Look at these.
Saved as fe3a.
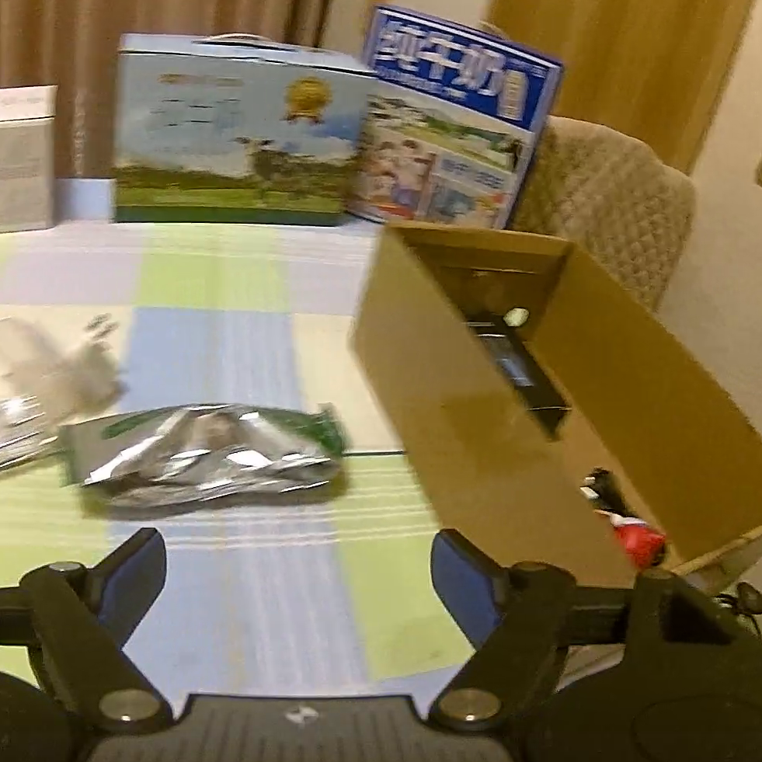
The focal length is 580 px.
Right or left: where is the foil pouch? Left
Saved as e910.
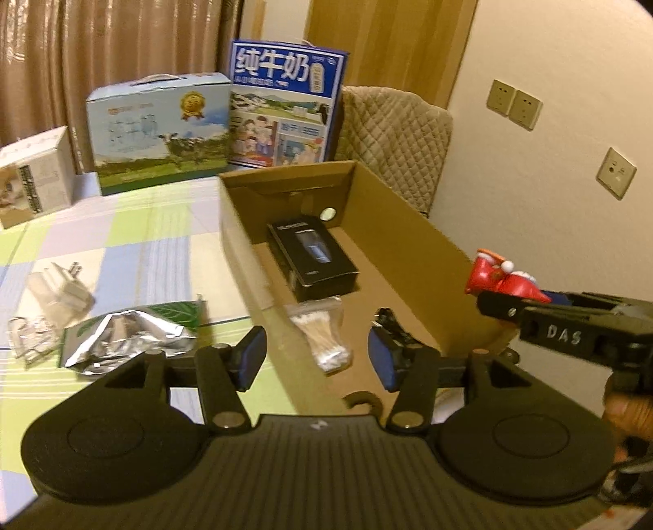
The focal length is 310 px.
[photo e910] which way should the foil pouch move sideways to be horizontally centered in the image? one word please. Right
